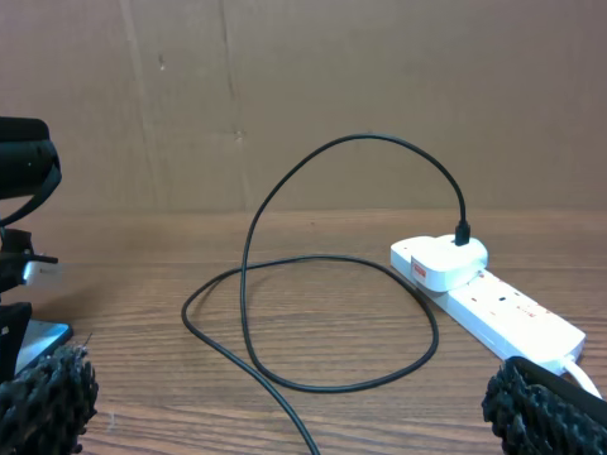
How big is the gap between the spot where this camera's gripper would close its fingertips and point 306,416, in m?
0.231

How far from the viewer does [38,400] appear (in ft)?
0.242

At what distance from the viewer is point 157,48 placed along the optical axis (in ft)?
1.864

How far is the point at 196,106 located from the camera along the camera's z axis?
0.597 m

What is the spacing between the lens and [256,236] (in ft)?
1.868

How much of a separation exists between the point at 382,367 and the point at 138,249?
0.372 meters

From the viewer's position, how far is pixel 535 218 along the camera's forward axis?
568 mm

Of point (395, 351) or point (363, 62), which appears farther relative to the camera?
point (363, 62)

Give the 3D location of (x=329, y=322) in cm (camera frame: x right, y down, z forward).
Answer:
(2.5, 9.2, 39.5)

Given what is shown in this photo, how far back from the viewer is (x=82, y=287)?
479 mm

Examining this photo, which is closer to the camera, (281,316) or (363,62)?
(281,316)

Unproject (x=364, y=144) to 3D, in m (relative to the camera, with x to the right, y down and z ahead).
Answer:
(0.088, -0.119, 0.591)

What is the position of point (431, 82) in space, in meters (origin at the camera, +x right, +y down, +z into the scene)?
(0.171, -0.193, 0.545)

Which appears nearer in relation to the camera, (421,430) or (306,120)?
(421,430)

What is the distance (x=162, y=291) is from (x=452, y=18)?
48.3 centimetres

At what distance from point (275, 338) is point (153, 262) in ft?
0.748

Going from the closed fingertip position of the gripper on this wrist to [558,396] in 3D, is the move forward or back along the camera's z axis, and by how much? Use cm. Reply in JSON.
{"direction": "back", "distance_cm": 2.0}

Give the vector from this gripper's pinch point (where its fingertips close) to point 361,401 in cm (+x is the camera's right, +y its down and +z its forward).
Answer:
(4.4, 9.7, 21.6)

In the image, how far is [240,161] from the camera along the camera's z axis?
624 millimetres

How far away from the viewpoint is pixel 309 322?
39.7cm

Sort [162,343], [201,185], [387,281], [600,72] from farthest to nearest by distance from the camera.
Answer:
[201,185], [600,72], [387,281], [162,343]

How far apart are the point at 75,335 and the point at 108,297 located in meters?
0.065

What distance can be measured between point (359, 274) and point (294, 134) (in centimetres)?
24.3

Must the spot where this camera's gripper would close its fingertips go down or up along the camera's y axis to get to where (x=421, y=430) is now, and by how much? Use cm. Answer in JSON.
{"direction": "down", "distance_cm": 10.7}

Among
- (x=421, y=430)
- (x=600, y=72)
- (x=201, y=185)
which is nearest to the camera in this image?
(x=421, y=430)

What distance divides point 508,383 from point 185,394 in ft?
0.955

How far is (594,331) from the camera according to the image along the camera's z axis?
0.361 meters
